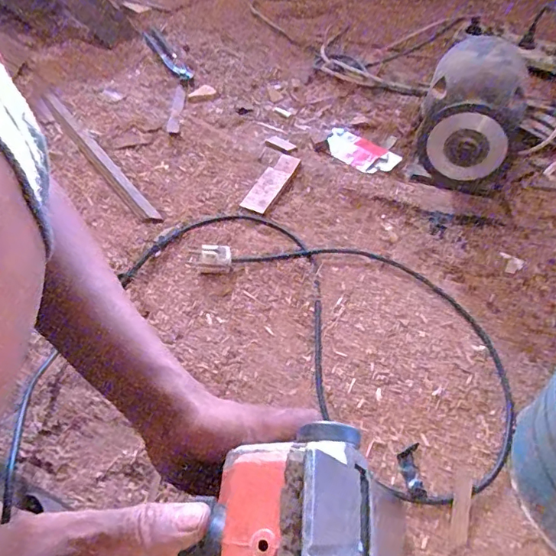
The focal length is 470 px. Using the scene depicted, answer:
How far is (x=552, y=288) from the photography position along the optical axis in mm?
621

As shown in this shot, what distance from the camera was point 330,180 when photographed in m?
0.76

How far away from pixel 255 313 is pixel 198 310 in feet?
0.24

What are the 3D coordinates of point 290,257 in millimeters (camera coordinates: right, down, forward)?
(17, -29, 651)

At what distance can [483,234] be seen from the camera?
0.68 m

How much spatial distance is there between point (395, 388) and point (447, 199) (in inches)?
13.65

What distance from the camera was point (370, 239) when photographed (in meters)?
0.68

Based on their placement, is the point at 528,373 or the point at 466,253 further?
the point at 466,253

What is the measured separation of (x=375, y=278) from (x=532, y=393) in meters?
0.23

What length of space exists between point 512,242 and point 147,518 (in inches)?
23.99

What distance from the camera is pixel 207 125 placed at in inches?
33.93

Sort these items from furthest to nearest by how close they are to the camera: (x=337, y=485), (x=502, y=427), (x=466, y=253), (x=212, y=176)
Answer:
(x=212, y=176), (x=466, y=253), (x=502, y=427), (x=337, y=485)

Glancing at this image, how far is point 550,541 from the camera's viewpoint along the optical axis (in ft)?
1.41

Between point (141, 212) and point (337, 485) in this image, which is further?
point (141, 212)

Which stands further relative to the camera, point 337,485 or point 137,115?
point 137,115

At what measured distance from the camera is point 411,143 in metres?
0.79

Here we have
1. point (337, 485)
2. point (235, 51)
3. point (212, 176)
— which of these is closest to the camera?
point (337, 485)

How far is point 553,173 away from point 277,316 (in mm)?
537

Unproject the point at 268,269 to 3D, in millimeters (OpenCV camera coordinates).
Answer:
(-13, -12, 638)

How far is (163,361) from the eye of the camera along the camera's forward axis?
34.5cm

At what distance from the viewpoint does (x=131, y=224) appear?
0.71m

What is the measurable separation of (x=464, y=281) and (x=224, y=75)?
671mm

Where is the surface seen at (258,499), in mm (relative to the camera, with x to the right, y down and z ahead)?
(-8, 96, 210)
